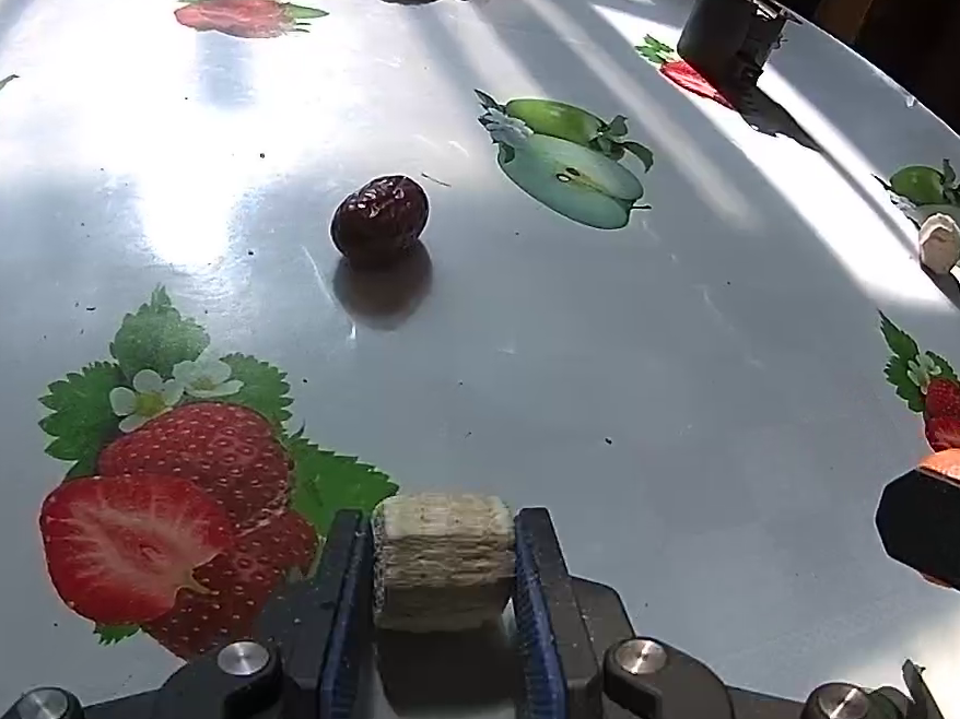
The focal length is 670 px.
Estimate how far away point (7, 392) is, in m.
0.131
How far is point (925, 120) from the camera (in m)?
0.362
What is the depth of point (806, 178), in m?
0.304
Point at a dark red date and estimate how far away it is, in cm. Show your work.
Position in the image: (379, 221)
Edges: (356, 191), (409, 253)
Apparent size = sqrt((409 - 356)^2 + (253 - 191)^2) = 82 px
Physical size: about 2.2 cm
Distance from the camera = focal length * physical size / apparent size = 670 * 2.2 / 82 = 18.0 cm
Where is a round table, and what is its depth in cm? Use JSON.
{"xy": [664, 381], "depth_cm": 18.1}
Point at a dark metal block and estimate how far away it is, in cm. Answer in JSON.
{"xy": [728, 26], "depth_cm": 34.5}
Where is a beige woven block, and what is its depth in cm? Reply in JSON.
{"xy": [442, 565], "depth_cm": 10.8}
